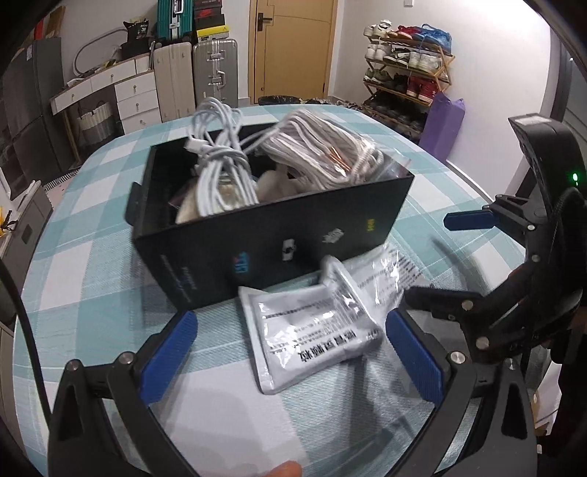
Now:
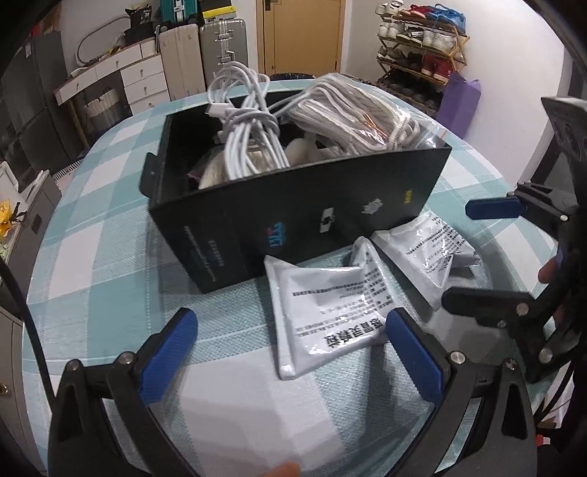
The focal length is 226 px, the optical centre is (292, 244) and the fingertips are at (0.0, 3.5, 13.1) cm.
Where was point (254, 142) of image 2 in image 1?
[227, 176]
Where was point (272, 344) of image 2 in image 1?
[250, 361]
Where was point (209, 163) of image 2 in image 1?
[187, 194]
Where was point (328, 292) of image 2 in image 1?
[298, 311]
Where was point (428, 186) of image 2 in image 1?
[392, 214]
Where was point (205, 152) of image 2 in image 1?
[185, 182]
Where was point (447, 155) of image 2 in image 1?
[409, 184]
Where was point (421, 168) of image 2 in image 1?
[383, 198]
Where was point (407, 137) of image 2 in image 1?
[369, 168]
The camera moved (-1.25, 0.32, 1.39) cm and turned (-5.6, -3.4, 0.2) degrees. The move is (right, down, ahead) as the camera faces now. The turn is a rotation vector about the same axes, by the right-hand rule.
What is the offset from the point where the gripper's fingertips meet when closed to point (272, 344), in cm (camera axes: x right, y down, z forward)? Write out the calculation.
Match in image 1: (250, 361)
Lens distortion: too large to triangulate
Depth ≈ 11.4 cm
Right of the camera ≈ -1.1 cm
Down from the camera ≈ 5.5 cm
From the fingertips = (right, down, depth) - fingertips = (-1.1, 5.5, 11.4) - (0.0, 3.5, 13.1) = (-1.1, 2.0, -1.7) cm
Would the fingertips close on that exact spot? maybe
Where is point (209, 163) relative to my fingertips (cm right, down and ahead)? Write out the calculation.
Match in image 1: (187, 194)
Lens distortion: small
Corrected for the turn = (187, 194) rotated by (5.6, 3.4, -0.2) degrees = (200, 172)
Disparity in x = 200 - 209 = -9 px, too small to triangulate
Depth ≈ 14.1 cm
Right of the camera ≈ -5.7 cm
Down from the camera ≈ -5.5 cm
From the fingertips = (right, down, depth) - fingertips = (-5.7, -5.5, 14.1) - (0.0, 3.5, 13.1) = (-5.7, -9.0, 1.0) cm
Would the fingertips close on that exact spot? no
